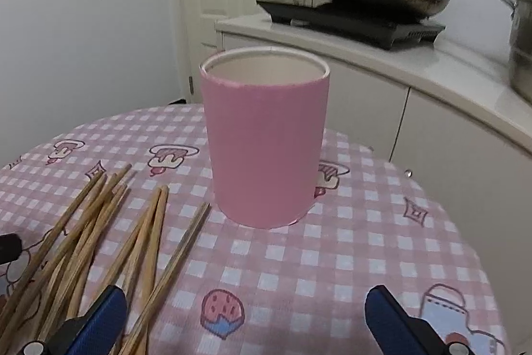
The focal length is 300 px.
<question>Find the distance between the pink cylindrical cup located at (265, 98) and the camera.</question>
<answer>0.165 m</answer>
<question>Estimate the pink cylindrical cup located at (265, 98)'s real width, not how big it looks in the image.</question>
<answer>0.080 m</answer>
